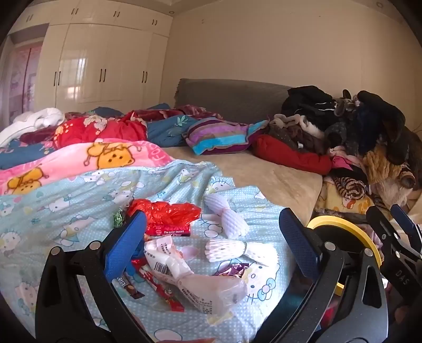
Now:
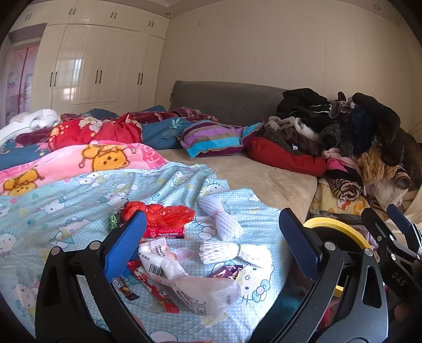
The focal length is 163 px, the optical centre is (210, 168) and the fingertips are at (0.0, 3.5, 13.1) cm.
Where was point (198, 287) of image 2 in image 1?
[204, 286]
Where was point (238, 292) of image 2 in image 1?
[244, 291]
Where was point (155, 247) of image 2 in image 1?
[161, 245]
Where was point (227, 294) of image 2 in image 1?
[233, 292]
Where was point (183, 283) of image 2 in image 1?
[189, 282]
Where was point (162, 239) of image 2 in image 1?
[168, 237]
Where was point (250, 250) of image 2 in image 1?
[256, 248]
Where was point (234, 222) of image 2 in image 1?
[240, 220]
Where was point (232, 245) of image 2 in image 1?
[238, 243]
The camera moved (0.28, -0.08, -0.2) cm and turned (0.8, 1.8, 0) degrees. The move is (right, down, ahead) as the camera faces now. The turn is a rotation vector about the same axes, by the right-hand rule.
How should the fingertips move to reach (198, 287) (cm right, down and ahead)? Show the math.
Same point in image 1: (204, 286)
Lens distortion: too large to triangulate
Depth by eye ≈ 15.5 cm
Right of the camera ≈ -1.4 cm
Down from the camera ≈ 14.2 cm
Offset = (right, down, depth) - fingertips = (-1.4, 14.2, 15.5) - (0.0, 3.5, 13.1) = (-1.4, 10.7, 2.4) cm
Would closing now pinch that exact spot? no
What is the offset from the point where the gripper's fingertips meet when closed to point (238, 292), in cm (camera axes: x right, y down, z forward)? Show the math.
Same point in image 1: (244, 291)
Lens distortion: too large to triangulate
Depth by eye ≈ 15.2 cm
Right of the camera ≈ 3.4 cm
Down from the camera ≈ 15.0 cm
Offset = (right, down, depth) - fingertips = (3.4, 15.0, 15.2) - (0.0, 3.5, 13.1) = (3.4, 11.5, 2.1) cm
Would closing now pinch that exact spot? no
